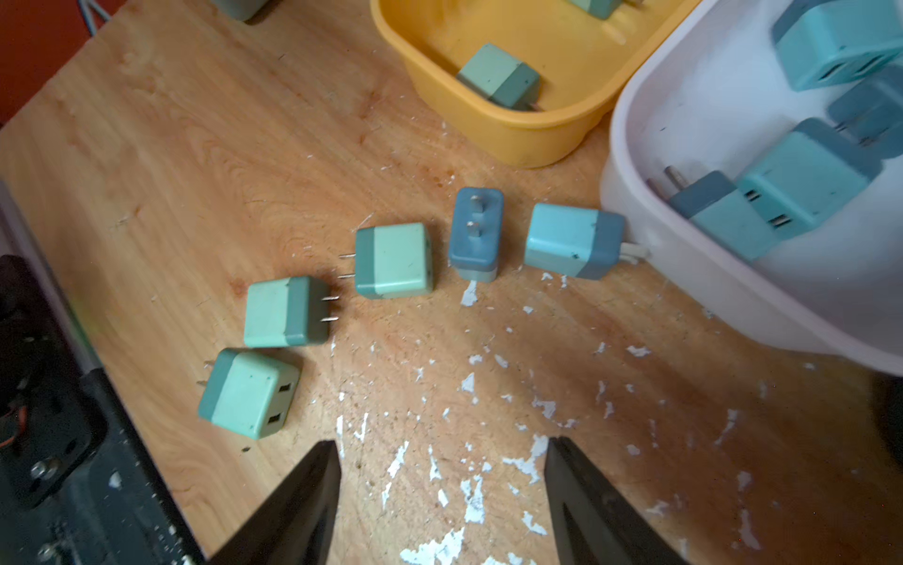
Input: Hand frame: the yellow tray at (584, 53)'s up/down offset from the tool axis? Give it in cm. Just the number. Positive means down.
Output: -11.9
Input: Give the distance from the end effector fingertips to the teal plug at (246, 401). Give it in cm. Just the number.
Output: 15.2
Input: lateral offset of the yellow tray from the gripper fingers? Give it in cm. Just the number. Use signs: + is right.
Output: 10.0
Input: How much does the wrist need to advance for the fingertips to be even with the yellow tray? Give it in cm. Just the number.
Output: 20.7
